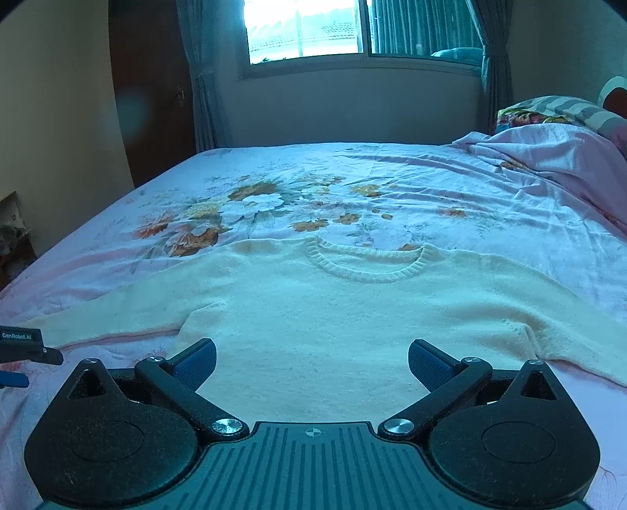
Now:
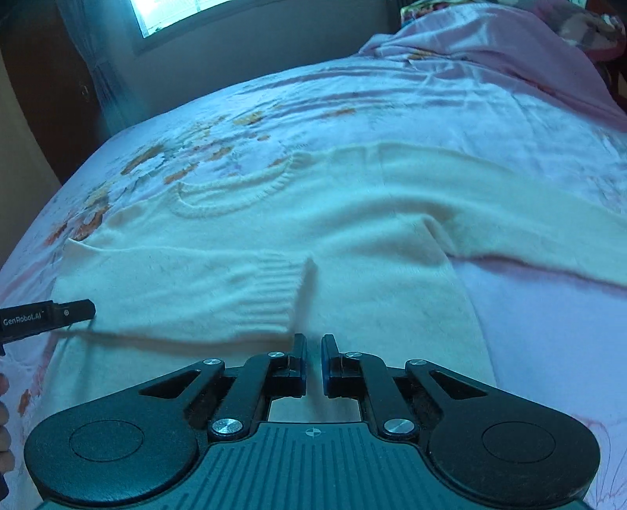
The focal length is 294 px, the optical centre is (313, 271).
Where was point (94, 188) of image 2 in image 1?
[195, 200]
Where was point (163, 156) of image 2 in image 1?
[280, 197]
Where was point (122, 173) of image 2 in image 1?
[231, 197]
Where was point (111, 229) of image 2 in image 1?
[237, 254]
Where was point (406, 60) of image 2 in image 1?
[499, 166]
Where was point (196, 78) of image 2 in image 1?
[291, 121]
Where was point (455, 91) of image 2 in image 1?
[541, 211]
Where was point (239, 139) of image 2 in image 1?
[363, 210]
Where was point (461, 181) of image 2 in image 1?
[546, 301]
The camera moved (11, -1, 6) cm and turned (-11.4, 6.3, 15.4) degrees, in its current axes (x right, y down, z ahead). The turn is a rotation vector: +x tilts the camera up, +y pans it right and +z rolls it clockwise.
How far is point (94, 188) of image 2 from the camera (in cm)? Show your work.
Match in image 1: (195, 200)
Lens distortion: too large to triangulate
Depth ~ 53.7 cm
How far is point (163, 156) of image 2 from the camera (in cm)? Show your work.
Match in image 1: (280, 197)
Lens distortion: too large to triangulate
Depth ~ 49.6 cm
